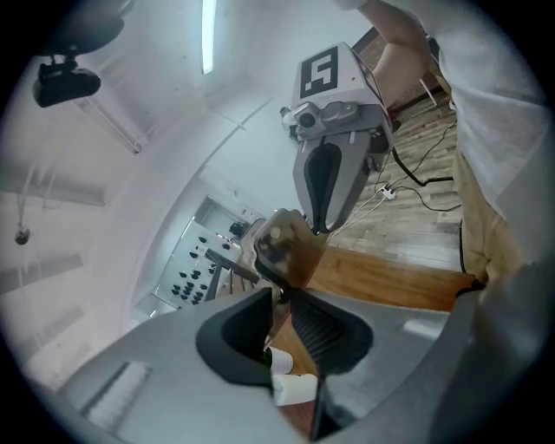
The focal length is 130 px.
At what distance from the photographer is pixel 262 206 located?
2.52 meters

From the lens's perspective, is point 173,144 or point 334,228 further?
point 173,144

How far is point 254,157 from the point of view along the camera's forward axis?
2.24 meters

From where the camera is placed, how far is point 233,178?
2.14 m

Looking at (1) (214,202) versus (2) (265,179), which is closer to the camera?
(2) (265,179)

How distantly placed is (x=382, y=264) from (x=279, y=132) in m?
2.90

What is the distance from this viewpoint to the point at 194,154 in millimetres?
1863

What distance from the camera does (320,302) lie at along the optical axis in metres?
0.07

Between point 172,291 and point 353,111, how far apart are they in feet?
16.90

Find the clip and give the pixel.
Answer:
(282, 245)

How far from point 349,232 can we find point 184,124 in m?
3.23

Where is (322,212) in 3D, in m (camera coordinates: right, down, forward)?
(0.041, -0.009, 0.119)

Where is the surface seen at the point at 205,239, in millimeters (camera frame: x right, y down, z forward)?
(-2213, 533, 3634)

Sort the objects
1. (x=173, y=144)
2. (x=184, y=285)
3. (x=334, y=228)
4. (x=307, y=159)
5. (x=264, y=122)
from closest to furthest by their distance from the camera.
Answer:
(x=334, y=228)
(x=307, y=159)
(x=173, y=144)
(x=264, y=122)
(x=184, y=285)

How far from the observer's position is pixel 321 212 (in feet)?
0.39

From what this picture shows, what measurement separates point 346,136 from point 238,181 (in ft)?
7.49

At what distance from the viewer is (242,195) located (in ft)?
8.30

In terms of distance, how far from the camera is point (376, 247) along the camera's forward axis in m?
1.03
